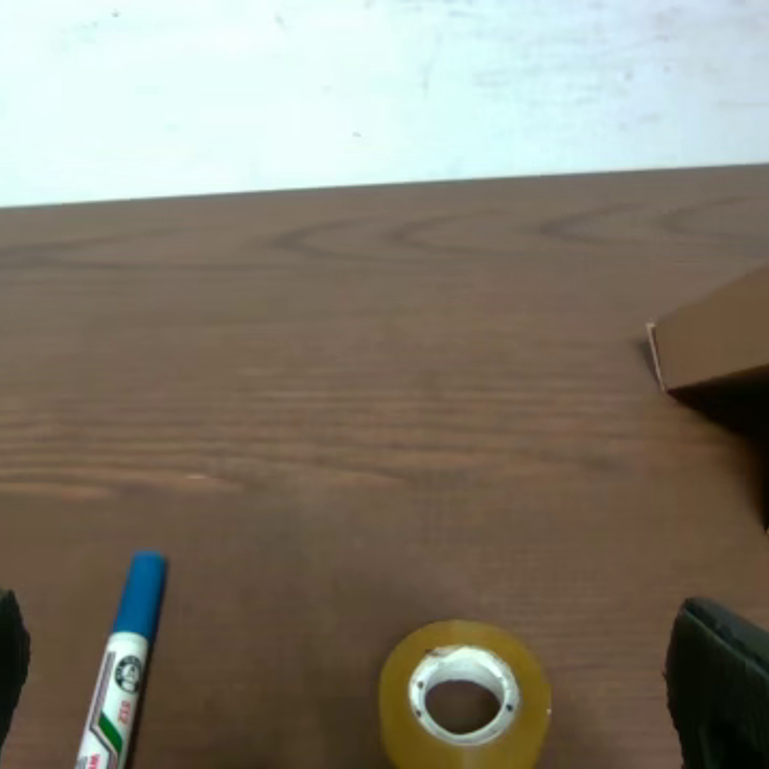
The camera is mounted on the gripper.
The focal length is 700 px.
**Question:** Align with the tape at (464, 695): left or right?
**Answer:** Right.

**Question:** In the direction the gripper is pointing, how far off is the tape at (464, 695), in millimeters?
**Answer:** 102 mm.

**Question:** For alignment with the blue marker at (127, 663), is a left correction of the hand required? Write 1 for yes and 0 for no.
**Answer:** 1

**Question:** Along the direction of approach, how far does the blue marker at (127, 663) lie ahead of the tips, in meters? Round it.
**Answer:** 0.11 m.

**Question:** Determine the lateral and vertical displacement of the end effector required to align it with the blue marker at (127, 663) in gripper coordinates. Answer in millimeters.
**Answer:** Left by 76 mm, down by 125 mm.

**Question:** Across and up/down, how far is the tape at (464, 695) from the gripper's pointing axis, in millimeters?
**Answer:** Right by 45 mm, down by 134 mm.

